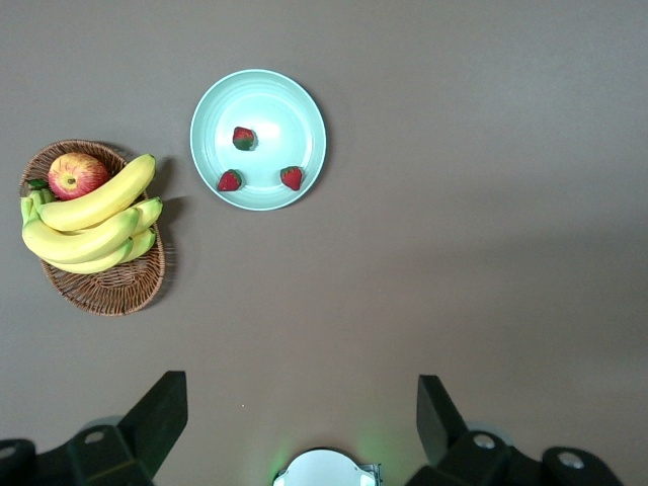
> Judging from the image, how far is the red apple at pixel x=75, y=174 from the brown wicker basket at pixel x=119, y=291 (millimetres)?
They're about 203 millimetres apart.
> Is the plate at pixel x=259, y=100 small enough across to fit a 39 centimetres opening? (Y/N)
Y
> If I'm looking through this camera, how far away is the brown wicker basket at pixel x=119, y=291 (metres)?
Estimated at 0.647 metres.
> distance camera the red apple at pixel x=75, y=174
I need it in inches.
Approximately 21.3 inches.
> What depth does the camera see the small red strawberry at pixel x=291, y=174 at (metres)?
About 0.570 metres.
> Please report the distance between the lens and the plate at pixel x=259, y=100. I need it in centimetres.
Depth: 56.9 centimetres.
